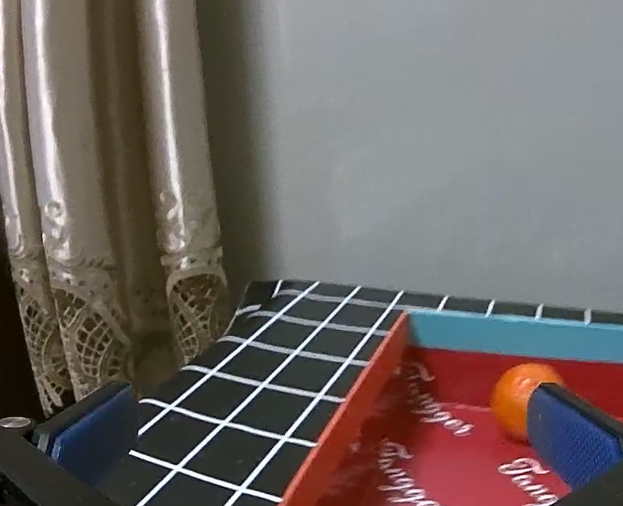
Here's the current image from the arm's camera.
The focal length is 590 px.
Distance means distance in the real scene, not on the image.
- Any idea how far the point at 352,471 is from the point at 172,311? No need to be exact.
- roughly 38cm
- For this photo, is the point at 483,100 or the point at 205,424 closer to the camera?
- the point at 205,424
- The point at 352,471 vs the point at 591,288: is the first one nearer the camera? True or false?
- true
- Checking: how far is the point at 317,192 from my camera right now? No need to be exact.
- roughly 57cm
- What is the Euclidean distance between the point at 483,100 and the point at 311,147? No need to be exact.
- roughly 17cm
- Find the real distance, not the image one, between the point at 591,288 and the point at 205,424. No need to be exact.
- roughly 34cm
